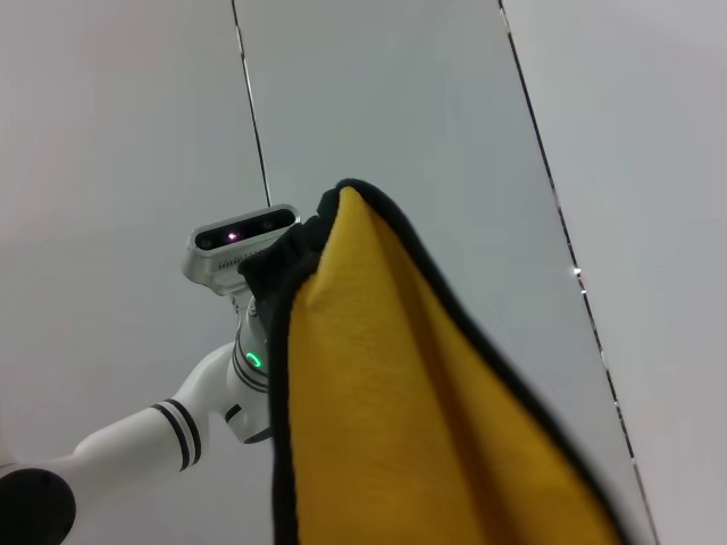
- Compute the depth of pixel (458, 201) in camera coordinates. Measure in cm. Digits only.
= 90.4
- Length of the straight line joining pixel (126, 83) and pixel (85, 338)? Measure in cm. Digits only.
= 31.9
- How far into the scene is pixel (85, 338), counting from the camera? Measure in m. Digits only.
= 0.799
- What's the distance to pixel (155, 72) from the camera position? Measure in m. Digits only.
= 0.871
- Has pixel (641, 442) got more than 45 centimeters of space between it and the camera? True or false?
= true
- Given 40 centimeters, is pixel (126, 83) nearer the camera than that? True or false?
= false
